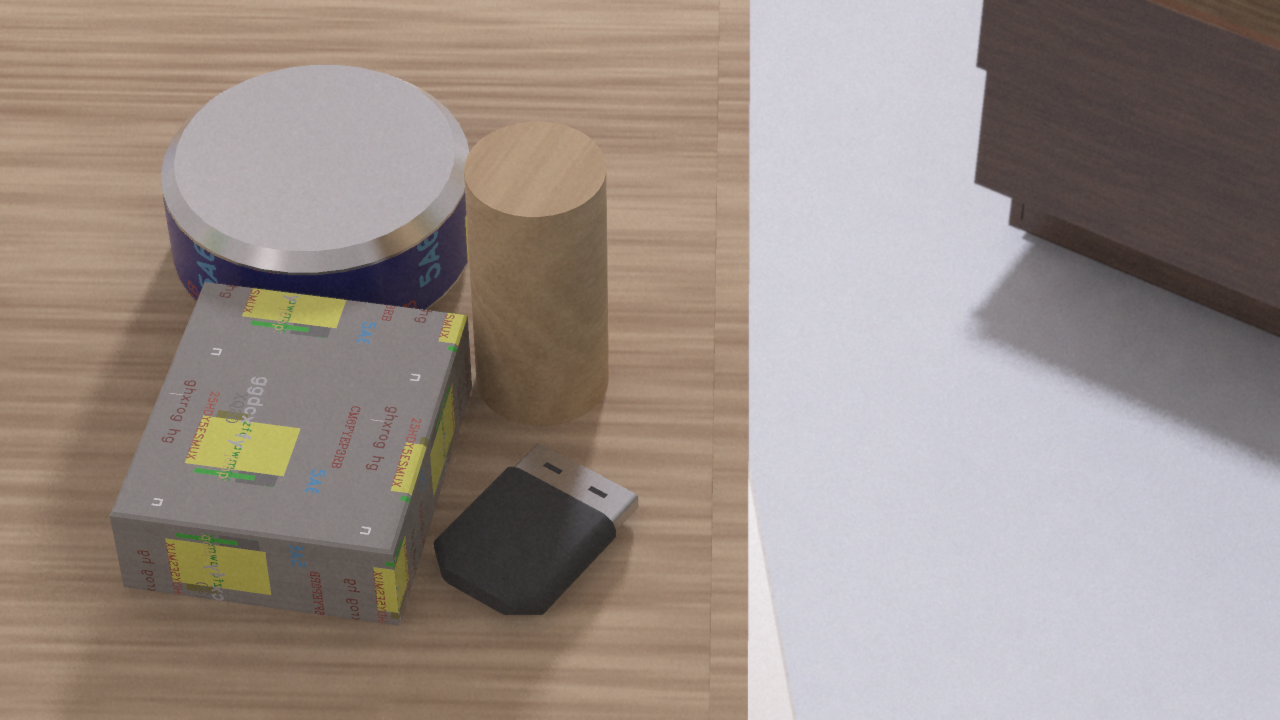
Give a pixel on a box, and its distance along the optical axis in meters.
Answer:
(295,454), 0.729 meters

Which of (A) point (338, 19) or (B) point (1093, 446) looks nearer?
(A) point (338, 19)

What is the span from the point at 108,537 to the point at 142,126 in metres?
0.161

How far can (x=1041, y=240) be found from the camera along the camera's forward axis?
9.288 feet

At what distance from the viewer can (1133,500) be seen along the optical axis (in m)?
2.595

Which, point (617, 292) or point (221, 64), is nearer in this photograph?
point (617, 292)

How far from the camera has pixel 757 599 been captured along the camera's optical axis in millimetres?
1323

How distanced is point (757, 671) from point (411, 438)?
584mm

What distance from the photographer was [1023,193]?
102.86 inches

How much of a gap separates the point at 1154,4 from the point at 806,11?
0.758 metres

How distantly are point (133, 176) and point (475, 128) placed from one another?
10.1cm

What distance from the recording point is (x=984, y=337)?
2.738 meters

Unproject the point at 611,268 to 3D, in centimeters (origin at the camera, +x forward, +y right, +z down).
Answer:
(81.8, -0.8, -2.6)

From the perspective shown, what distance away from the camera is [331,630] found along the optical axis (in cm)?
72.7

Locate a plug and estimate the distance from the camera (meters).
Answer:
(532, 532), 0.737 meters

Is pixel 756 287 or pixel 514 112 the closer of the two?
pixel 514 112

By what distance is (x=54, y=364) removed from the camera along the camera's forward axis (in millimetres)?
791

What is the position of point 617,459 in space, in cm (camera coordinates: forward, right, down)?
(76.7, -0.6, 2.6)

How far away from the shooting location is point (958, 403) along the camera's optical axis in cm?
267.8
